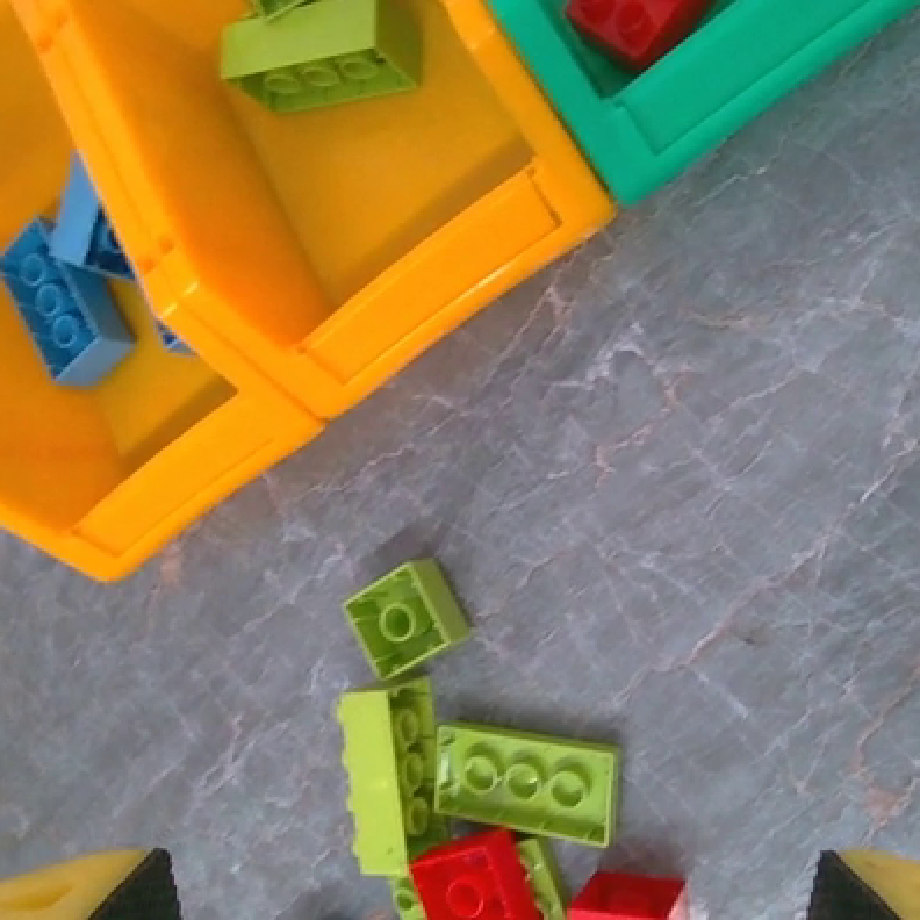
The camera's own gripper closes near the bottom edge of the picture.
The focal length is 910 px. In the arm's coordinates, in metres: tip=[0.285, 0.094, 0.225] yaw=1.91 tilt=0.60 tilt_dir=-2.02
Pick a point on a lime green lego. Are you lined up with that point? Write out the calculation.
Lime green lego: at (516, 779)
Spot straight below the gripper: (785, 638)
Offset right in the image ≈ -0.088 m
Offset up in the image ≈ -0.054 m
Image right, in the arm's axes = (cos(yaw), sin(yaw)) = (cos(1.91), sin(1.91)) = (-0.333, 0.943)
Image up, in the arm's axes = (-sin(yaw), cos(yaw)) = (-0.943, -0.333)
Move = offset right · image right + offset up · image up = -0.088 · (-0.333, 0.943) + (-0.054) · (-0.943, -0.333) = (0.080, -0.065) m
Goal = tip + move = (0.285, 0.094) + (0.080, -0.065) = (0.365, 0.029) m
Distance to move = √(0.080² + (-0.065)²) = 0.103 m
Lined up (within 0.02 m)? 0.103 ≥ 0.02, so no
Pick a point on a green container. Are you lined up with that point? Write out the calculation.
Green container: at (647, 126)
Spot straight below the gripper: (785, 638)
Offset right in the image ≈ -0.033 m
Offset up in the image ≈ 0.147 m
Image right, in the arm's axes = (cos(yaw), sin(yaw)) = (cos(1.91), sin(1.91)) = (-0.333, 0.943)
Image up, in the arm's axes = (-sin(yaw), cos(yaw)) = (-0.943, -0.333)
Move = offset right · image right + offset up · image up = -0.033 · (-0.333, 0.943) + 0.147 · (-0.943, -0.333) = (-0.128, -0.080) m
Goal = tip + move = (0.285, 0.094) + (-0.128, -0.080) = (0.157, 0.014) m
Distance to move = √((-0.128)² + (-0.080)²) = 0.151 m
Lined up (within 0.02 m)? 0.151 ≥ 0.02, so no
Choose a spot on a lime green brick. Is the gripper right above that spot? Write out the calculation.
Lime green brick: at (410, 616)
Spot straight below the gripper: (785, 638)
Offset right in the image ≈ -0.122 m
Offset up in the image ≈ 0.004 m
Image right, in the arm's axes = (cos(yaw), sin(yaw)) = (cos(1.91), sin(1.91)) = (-0.333, 0.943)
Image up, in the arm's axes = (-sin(yaw), cos(yaw)) = (-0.943, -0.333)
Move = offset right · image right + offset up · image up = -0.122 · (-0.333, 0.943) + 0.004 · (-0.943, -0.333) = (0.037, -0.116) m
Goal = tip + move = (0.285, 0.094) + (0.037, -0.116) = (0.322, -0.022) m
Distance to move = √(0.037² + (-0.116)²) = 0.122 m
Lined up (within 0.02 m)? 0.122 ≥ 0.02, so no
